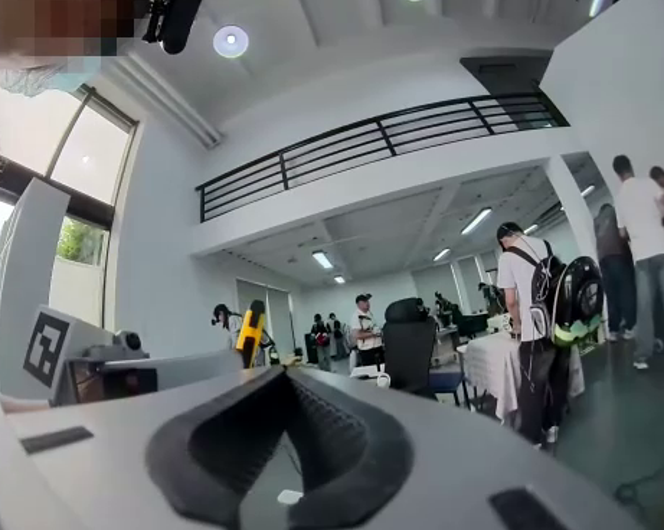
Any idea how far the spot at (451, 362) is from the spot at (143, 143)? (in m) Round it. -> ~6.2 metres
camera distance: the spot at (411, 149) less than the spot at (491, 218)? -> yes
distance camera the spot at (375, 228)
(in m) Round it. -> ~3.9 metres
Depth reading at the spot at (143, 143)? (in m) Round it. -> ~2.1 metres
